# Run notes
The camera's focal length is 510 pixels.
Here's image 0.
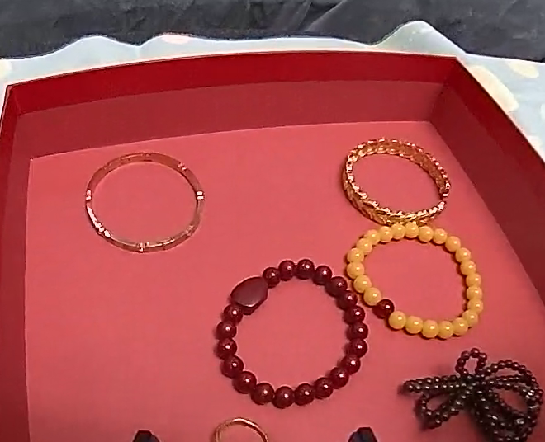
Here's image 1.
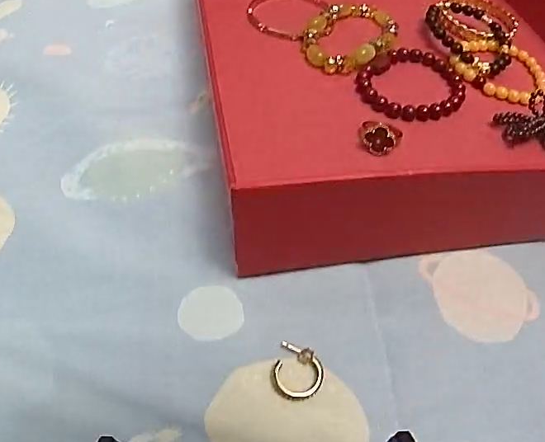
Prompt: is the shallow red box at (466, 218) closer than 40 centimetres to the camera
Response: Yes

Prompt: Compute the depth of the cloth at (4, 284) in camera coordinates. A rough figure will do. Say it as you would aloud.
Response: Nineteen centimetres

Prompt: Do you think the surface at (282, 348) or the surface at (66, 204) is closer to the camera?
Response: The surface at (282, 348)

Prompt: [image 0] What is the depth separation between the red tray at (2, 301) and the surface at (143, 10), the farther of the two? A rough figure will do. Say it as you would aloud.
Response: Fifty-three centimetres

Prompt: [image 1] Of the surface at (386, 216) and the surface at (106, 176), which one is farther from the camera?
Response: The surface at (106, 176)

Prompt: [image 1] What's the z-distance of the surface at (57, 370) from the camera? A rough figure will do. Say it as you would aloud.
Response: Seventeen centimetres

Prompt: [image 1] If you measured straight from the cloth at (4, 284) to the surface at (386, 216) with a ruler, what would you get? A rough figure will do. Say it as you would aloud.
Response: Fifteen centimetres

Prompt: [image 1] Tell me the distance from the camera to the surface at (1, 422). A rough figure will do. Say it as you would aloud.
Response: Fifteen centimetres

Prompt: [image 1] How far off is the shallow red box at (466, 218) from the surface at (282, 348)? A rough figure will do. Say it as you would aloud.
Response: Eight centimetres

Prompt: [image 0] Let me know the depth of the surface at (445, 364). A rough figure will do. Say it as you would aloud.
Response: Twenty centimetres

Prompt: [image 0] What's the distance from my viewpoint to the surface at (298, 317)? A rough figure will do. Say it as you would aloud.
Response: Twenty centimetres

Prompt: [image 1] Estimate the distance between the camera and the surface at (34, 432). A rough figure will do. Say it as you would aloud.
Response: Fifteen centimetres

